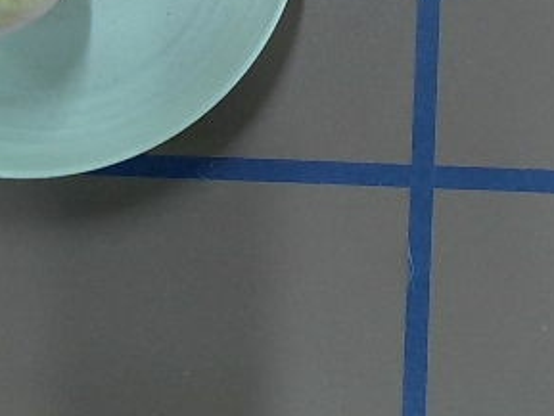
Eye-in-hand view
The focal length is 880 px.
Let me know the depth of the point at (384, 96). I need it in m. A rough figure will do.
roughly 0.39 m
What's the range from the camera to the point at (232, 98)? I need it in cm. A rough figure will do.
roughly 40 cm
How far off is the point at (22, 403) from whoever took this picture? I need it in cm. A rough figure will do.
roughly 40 cm
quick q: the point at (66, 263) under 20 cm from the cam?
no
